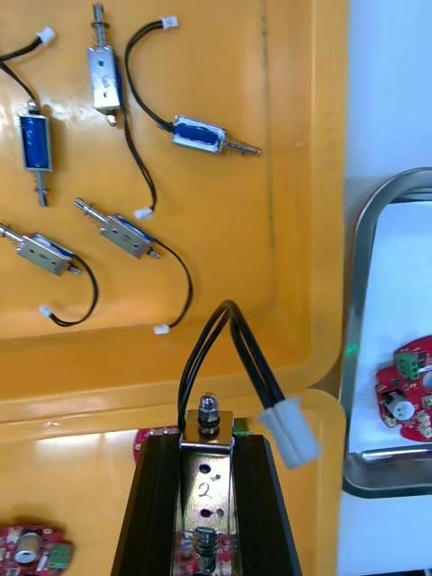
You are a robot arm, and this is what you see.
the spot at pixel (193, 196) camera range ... 22.6 centimetres.
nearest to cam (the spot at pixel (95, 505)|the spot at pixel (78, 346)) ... The spot at pixel (78, 346).
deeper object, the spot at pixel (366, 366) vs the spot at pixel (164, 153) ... The spot at pixel (366, 366).
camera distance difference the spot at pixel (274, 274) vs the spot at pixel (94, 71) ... 6.0 centimetres.
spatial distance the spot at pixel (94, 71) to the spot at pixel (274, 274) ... 16.3 centimetres.
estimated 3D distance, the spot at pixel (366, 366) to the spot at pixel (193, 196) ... 18.6 centimetres.
